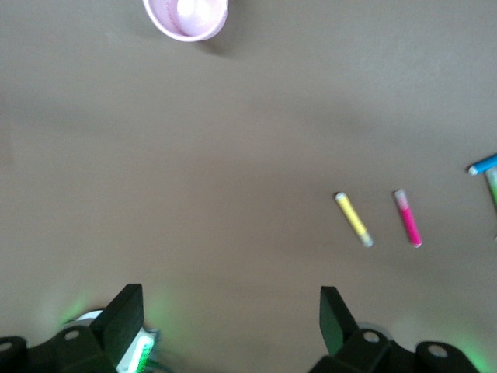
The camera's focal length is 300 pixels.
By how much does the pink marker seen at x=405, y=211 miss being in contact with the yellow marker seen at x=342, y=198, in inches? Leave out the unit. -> 2.6
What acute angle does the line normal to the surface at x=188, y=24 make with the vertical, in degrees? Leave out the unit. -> 4
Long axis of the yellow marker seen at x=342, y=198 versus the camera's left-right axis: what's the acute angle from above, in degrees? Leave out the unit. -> 56
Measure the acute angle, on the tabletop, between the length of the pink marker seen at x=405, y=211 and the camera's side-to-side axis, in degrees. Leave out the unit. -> 61
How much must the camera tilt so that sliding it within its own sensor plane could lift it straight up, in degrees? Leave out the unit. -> 65
